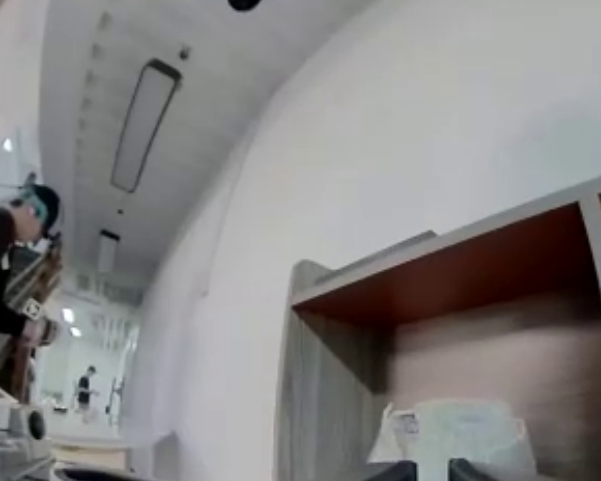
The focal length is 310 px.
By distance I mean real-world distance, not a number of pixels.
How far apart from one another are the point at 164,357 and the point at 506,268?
6.380 feet

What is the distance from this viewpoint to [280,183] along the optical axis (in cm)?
101.2

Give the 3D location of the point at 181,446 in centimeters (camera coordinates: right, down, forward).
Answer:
(-50.4, 73.1, 108.4)

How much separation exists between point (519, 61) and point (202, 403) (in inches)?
46.79

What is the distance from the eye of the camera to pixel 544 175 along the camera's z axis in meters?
0.276

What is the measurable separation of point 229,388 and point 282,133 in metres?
0.929

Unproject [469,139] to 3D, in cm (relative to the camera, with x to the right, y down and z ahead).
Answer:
(22.6, -15.4, 40.1)

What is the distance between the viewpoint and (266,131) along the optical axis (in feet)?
5.198

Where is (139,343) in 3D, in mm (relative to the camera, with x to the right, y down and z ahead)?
(-1726, 978, 3289)

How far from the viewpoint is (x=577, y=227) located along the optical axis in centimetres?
14.7

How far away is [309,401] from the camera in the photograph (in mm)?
324

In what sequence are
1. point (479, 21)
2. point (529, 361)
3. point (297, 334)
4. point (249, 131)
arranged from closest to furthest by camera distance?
1. point (529, 361)
2. point (297, 334)
3. point (479, 21)
4. point (249, 131)

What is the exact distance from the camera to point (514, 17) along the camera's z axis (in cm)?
44.2

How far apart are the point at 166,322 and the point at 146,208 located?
1.531 metres

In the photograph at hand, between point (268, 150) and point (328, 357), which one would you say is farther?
point (268, 150)

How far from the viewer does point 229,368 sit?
0.845 metres

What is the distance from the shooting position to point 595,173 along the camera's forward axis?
0.224 meters

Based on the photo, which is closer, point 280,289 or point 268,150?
point 280,289

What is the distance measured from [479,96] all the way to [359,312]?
1.245ft

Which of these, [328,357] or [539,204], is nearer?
[539,204]

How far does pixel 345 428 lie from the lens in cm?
33.0

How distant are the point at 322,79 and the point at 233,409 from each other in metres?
1.142

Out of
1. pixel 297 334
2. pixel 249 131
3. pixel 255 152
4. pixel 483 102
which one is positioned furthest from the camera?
pixel 249 131
